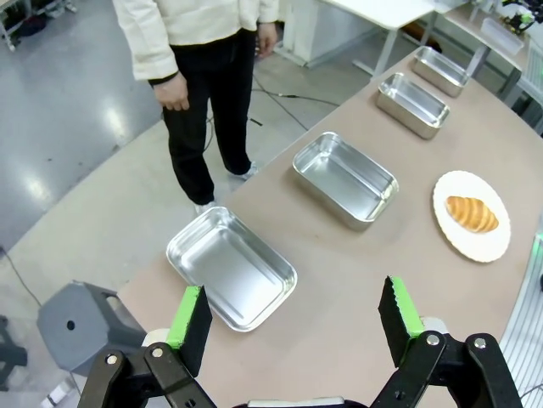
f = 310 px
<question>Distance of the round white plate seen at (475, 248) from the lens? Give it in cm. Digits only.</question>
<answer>53.3</answer>
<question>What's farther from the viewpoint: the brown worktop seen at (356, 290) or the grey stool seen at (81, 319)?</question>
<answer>grey stool</answer>
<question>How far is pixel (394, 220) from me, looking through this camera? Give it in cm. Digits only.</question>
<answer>56.7</answer>
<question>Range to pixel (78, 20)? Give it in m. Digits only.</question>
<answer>2.551</answer>
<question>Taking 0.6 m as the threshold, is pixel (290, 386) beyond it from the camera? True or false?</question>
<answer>False</answer>
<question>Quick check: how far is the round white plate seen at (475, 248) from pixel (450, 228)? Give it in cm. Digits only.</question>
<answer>7.2</answer>
